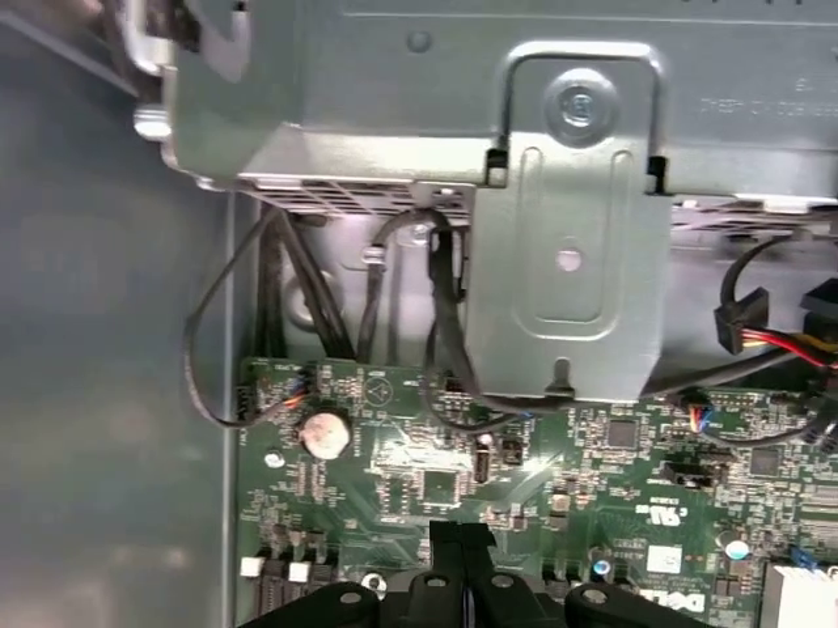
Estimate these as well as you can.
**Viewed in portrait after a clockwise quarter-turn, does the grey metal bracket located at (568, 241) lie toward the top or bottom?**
bottom

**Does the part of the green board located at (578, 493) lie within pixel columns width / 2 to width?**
yes

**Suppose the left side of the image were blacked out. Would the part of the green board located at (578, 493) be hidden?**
no

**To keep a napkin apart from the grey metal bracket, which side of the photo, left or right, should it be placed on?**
left

